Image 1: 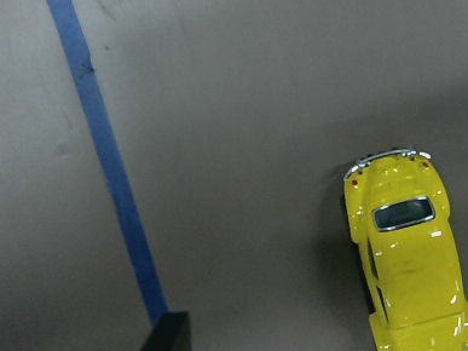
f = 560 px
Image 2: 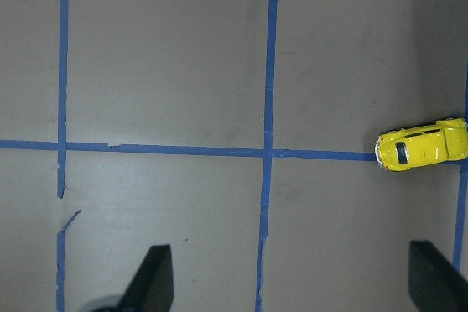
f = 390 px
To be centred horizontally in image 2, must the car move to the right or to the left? left
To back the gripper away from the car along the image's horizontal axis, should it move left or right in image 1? left
